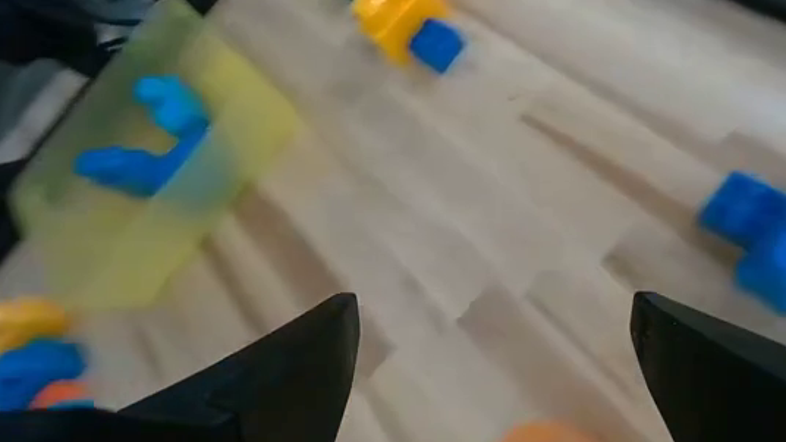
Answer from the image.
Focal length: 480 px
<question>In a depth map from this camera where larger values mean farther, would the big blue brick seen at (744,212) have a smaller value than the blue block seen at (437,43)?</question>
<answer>yes</answer>
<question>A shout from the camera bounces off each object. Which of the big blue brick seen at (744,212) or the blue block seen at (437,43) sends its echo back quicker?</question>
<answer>the big blue brick</answer>
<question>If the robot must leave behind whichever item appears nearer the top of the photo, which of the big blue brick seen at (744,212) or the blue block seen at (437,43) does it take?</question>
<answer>the big blue brick</answer>
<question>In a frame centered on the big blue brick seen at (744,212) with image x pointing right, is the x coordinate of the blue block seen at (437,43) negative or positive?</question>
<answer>negative</answer>
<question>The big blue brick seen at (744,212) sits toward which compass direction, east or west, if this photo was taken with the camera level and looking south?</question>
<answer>west</answer>
